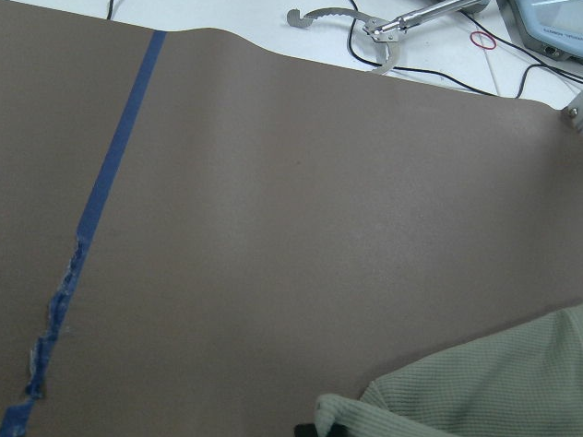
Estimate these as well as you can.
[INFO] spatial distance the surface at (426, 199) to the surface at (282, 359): 15.7 cm
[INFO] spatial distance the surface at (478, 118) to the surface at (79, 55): 32.3 cm
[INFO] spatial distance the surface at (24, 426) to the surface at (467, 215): 28.6 cm
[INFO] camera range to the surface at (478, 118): 36.9 cm
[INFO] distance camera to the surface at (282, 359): 22.6 cm
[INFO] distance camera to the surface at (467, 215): 30.6 cm
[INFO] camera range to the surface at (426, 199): 30.7 cm
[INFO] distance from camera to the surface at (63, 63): 31.0 cm
